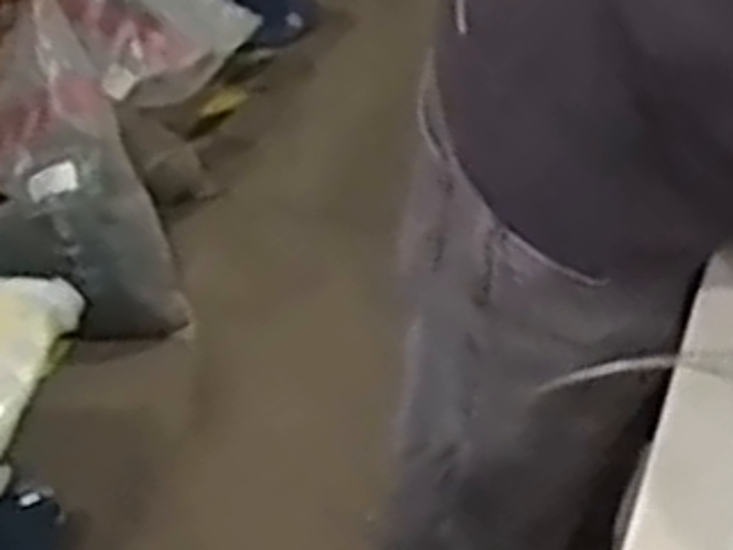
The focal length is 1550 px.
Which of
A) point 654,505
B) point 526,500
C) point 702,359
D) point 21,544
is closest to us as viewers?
point 654,505

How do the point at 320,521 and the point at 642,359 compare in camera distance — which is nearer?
the point at 642,359

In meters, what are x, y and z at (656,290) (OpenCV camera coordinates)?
(0.189, 0.010, 1.004)

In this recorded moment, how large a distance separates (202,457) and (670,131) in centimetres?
124.4

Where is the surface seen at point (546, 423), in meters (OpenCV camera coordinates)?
(0.120, 0.099, 1.028)

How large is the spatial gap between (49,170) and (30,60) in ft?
0.495

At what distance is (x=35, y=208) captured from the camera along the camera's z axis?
80.78 inches

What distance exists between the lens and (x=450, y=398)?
110.7 cm

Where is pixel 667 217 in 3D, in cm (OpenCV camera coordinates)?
(18.8, -3.6, 96.0)

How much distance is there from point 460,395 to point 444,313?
0.073 m

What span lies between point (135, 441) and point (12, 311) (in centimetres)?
35.7

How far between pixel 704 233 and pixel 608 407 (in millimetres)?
133

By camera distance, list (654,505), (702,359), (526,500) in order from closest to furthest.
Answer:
(654,505), (702,359), (526,500)

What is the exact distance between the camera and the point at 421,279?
107.5 cm

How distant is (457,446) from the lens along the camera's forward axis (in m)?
1.080

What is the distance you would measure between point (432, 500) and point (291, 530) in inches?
29.76

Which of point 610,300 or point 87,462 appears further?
point 87,462

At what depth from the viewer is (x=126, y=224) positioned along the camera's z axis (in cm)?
206.3

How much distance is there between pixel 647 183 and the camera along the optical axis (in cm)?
91.7

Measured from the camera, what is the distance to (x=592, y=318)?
0.992 metres

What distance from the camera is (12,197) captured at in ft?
6.952

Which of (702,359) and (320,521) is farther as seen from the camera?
(320,521)

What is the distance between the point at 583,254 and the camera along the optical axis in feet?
3.174
